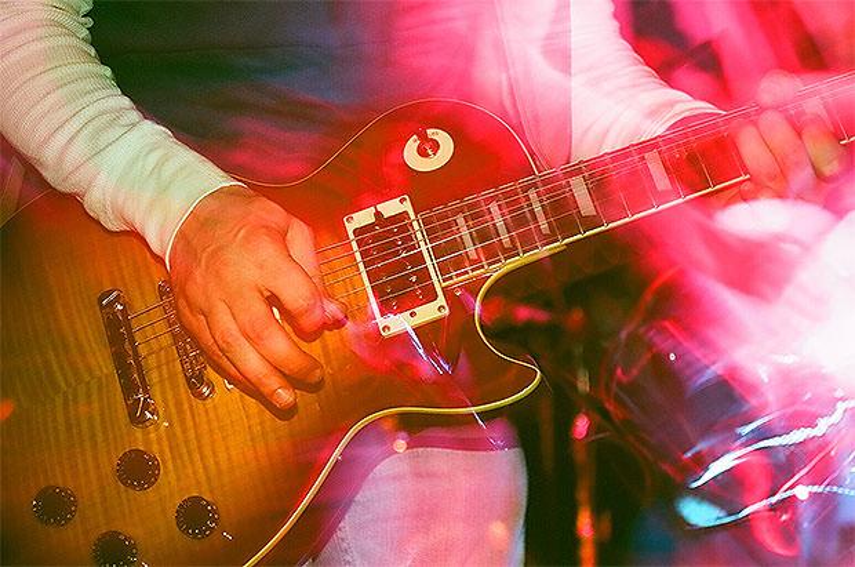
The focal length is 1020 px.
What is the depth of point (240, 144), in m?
0.840
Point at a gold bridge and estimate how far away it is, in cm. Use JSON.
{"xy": [134, 357], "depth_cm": 74.8}
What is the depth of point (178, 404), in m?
0.746
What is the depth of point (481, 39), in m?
0.925
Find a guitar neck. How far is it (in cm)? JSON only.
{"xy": [608, 189], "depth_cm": 79.3}
